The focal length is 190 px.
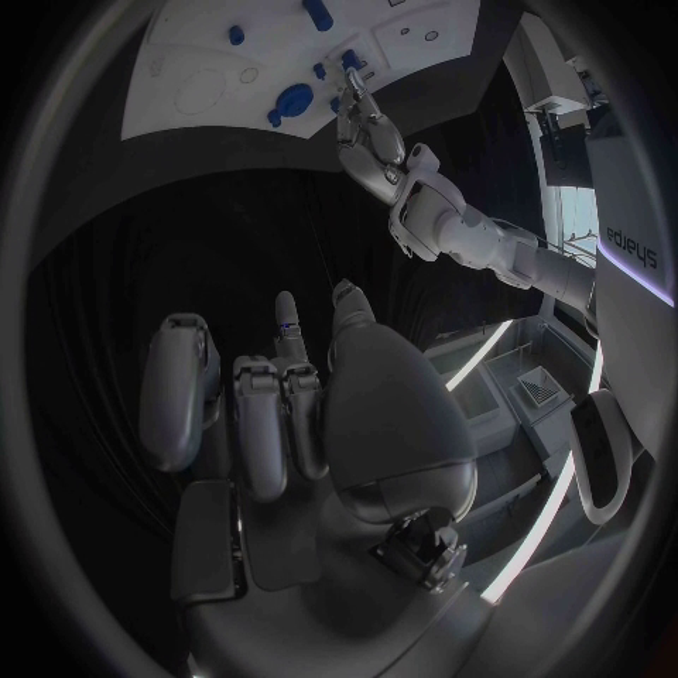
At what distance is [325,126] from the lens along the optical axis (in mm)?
330

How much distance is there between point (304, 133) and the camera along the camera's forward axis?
0.322m

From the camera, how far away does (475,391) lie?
2062mm

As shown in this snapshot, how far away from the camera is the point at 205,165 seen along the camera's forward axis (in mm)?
250

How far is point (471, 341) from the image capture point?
2633 millimetres

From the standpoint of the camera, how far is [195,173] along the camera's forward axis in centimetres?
25.1

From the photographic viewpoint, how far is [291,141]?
0.339 meters

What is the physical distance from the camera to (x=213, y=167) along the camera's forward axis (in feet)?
0.889
